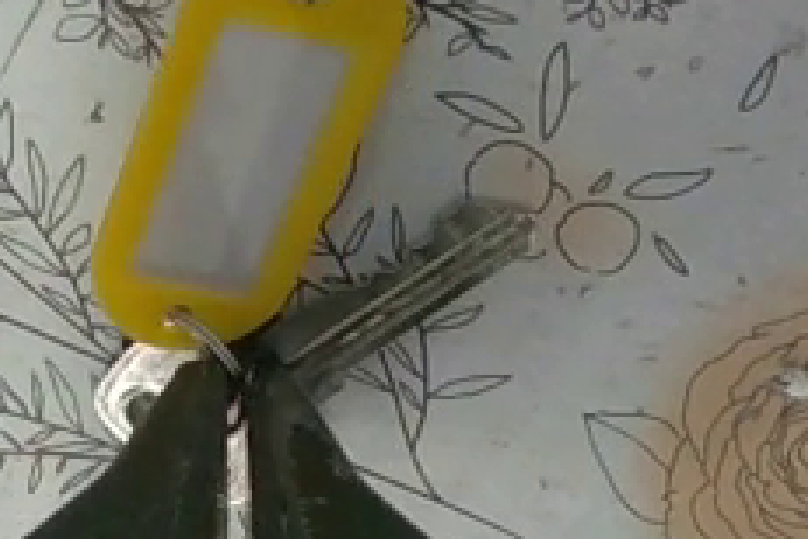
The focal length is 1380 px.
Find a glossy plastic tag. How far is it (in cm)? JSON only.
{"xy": [274, 75], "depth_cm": 13.2}
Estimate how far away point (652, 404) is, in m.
0.14
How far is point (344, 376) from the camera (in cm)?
15.0
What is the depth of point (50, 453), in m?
0.16
